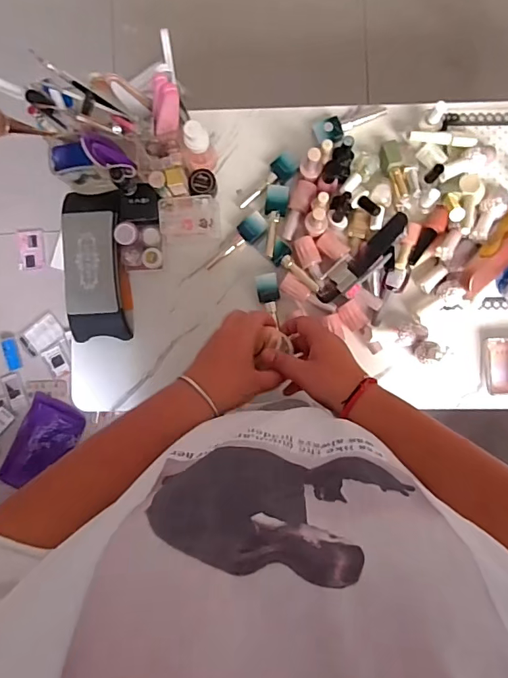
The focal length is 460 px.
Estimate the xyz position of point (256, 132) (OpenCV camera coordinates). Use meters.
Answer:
(0.003, -0.306, 0.687)

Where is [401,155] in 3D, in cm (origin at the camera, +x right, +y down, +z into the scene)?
(20.3, -25.3, 63.7)

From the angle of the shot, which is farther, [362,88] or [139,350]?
[362,88]

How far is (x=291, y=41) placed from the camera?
1550 millimetres

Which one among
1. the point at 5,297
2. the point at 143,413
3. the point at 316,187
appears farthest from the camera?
the point at 5,297

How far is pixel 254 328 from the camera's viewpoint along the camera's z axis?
0.52 meters

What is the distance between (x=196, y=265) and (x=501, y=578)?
1.766 ft

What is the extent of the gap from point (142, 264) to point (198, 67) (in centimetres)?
132.8

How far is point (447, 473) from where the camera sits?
412 mm

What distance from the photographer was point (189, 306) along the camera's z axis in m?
0.69

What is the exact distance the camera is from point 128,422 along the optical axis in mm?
445

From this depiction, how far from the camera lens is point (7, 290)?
56.50 inches

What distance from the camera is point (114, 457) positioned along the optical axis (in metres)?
0.41

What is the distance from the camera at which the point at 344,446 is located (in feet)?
1.27

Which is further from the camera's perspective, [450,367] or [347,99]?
[347,99]

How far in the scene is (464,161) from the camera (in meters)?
0.65

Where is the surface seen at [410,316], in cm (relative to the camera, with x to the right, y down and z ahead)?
(22.9, -3.3, 67.5)

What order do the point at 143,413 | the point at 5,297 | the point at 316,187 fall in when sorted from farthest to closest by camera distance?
the point at 5,297, the point at 316,187, the point at 143,413

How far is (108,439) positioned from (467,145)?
1.990 feet

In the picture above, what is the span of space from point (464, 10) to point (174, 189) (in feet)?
4.32

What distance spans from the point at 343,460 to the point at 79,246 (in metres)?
0.46

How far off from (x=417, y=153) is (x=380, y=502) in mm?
528

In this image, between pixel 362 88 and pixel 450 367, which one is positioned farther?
pixel 362 88
